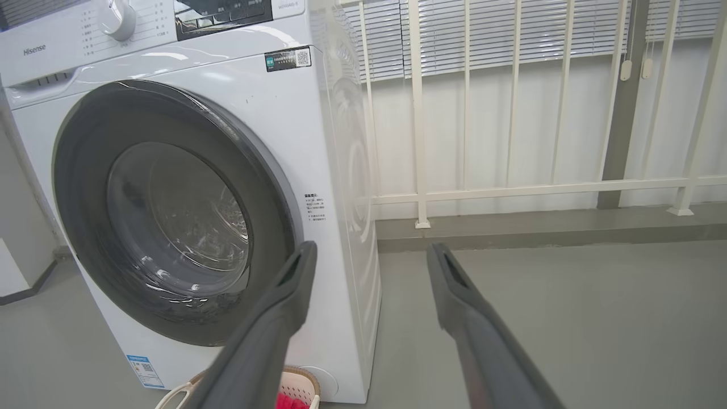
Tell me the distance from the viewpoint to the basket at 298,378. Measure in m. 0.54 m.
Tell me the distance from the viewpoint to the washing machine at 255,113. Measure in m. 0.40 m.
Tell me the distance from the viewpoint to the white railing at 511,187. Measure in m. 1.18 m.
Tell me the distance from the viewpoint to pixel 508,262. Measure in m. 1.08 m.
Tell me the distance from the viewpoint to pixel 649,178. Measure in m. 1.14 m.
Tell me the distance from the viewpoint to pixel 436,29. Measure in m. 1.06 m.
